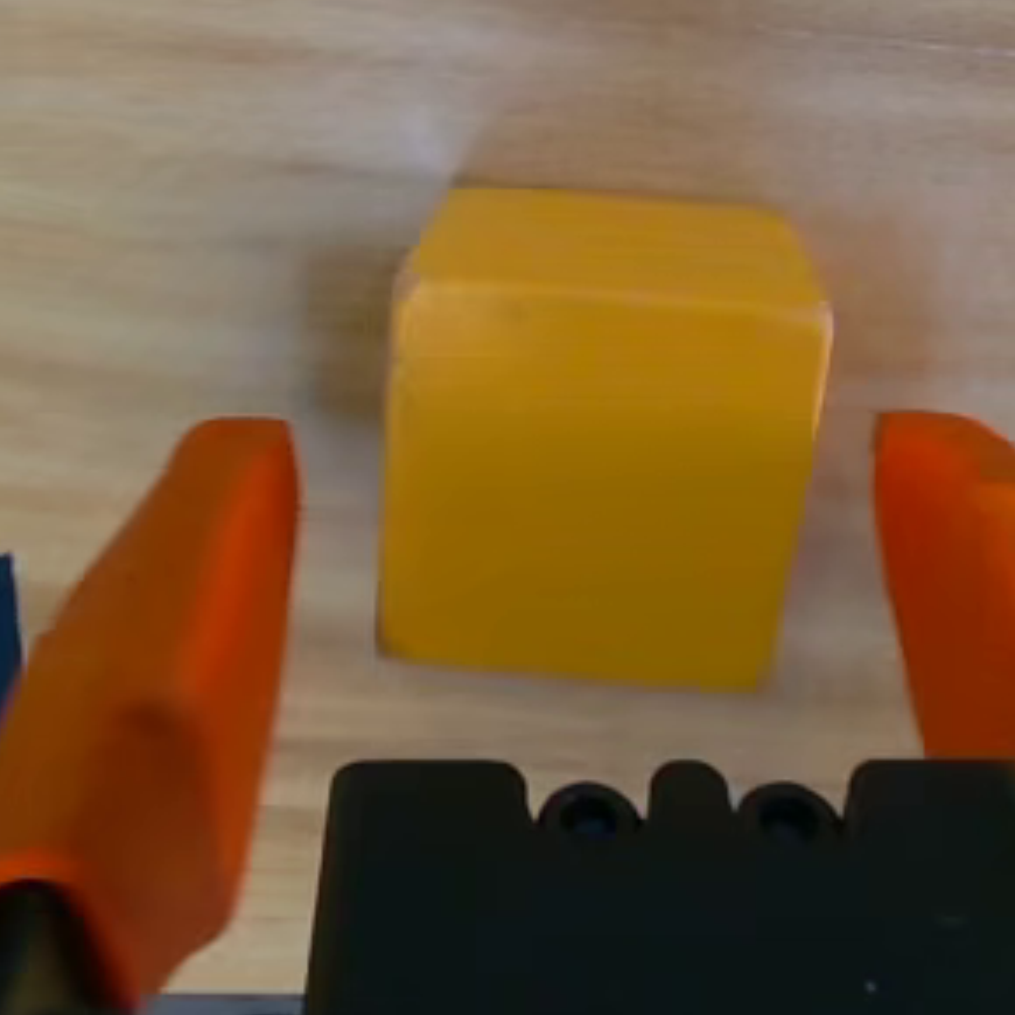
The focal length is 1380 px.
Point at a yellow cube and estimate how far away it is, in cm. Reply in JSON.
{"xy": [607, 383], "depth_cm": 11.7}
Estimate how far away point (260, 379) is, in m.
0.167
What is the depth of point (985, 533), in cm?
12.3
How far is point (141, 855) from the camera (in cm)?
9.6
